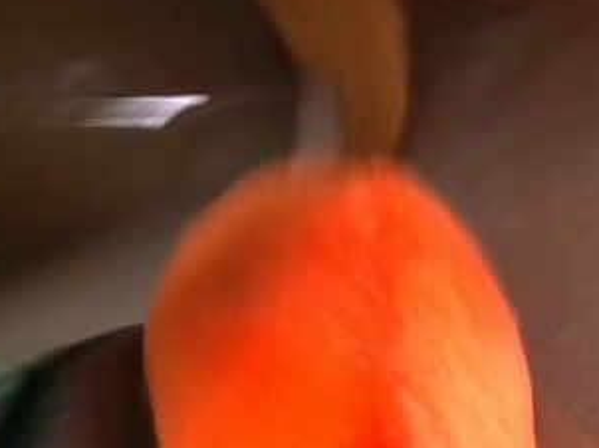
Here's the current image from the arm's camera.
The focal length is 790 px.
lens-to-spot at [494, 100] distance:
13.3cm
sensor-to-orange plush toy seen at [344, 435] distance:
7.6cm
the spot at [482, 296] camera depth:
8.7cm
